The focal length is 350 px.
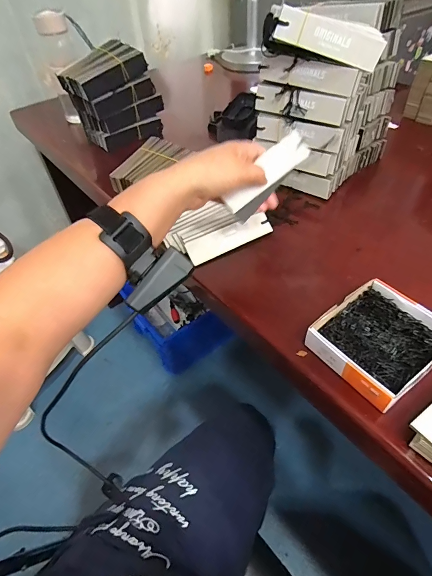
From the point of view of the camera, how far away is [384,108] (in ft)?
1.819

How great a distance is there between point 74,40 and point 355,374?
2.616ft

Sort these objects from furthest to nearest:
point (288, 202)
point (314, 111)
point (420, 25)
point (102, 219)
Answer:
1. point (420, 25)
2. point (288, 202)
3. point (314, 111)
4. point (102, 219)

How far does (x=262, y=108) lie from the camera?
50.2 centimetres

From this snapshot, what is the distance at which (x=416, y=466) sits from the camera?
0.288 meters

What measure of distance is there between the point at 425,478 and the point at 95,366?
108.6cm

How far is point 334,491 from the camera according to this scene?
34.26 inches

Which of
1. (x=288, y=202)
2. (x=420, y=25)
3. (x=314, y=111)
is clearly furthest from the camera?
(x=420, y=25)

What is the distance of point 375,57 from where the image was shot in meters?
0.409

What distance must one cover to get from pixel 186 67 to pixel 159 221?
4.039ft

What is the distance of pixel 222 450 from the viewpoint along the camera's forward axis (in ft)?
1.651

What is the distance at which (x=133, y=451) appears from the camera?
1006 mm

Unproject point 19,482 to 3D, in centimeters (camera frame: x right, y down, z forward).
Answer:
(-52.6, 51.9, 92.3)

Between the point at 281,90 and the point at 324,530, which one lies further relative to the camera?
the point at 324,530

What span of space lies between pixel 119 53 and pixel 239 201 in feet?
1.419

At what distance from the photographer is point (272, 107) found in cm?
49.4

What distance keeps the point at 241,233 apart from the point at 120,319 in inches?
38.53

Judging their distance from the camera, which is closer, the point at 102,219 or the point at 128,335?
the point at 102,219

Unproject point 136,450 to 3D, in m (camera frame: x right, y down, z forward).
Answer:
(-0.233, 0.475, 1.008)

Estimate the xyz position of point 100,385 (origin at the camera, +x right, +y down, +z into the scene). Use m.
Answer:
(-0.392, 0.333, 1.173)

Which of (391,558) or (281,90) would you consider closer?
(281,90)

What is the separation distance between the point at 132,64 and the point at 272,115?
0.296 m

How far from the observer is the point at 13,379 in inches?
9.49
